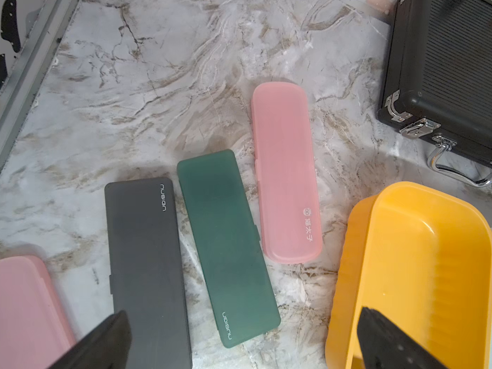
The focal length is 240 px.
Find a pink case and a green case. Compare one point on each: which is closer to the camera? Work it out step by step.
Pink case: at (281, 129), depth ≈ 30.1 cm
Green case: at (216, 202), depth ≈ 26.9 cm
Compare the depths: 26.9 < 30.1
Closer to the camera: green case
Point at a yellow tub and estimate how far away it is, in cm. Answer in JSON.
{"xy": [420, 240], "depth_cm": 33.3}
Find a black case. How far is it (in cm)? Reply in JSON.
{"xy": [483, 83], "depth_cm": 31.5}
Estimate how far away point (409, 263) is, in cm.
32.5
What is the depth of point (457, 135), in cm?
31.9
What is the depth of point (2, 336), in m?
0.221
